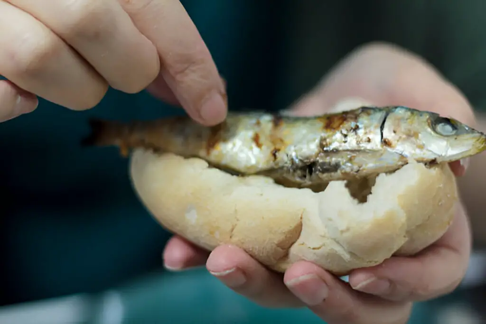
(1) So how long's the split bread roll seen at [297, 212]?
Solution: 12.0 cm.
